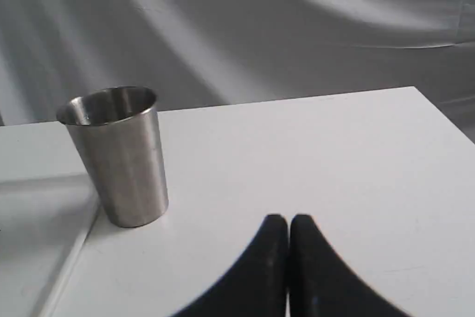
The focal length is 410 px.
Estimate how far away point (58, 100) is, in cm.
111.5
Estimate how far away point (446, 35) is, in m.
1.206
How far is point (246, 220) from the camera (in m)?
0.427
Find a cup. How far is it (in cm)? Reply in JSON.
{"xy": [119, 157], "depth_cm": 37.5}
